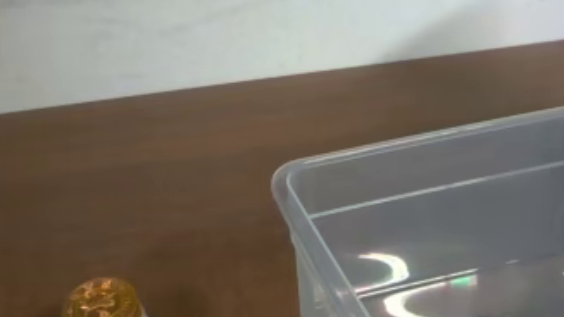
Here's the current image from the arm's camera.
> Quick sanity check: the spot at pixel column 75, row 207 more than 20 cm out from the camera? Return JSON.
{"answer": true}
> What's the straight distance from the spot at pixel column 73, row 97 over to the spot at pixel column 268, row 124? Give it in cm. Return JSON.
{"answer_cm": 22.8}
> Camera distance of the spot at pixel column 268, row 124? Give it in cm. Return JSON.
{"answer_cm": 53.7}
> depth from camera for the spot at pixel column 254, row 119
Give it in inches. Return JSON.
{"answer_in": 21.6}
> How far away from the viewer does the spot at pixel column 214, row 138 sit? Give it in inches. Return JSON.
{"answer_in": 20.4}
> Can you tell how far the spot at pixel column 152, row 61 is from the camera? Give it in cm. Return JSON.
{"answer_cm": 59.7}
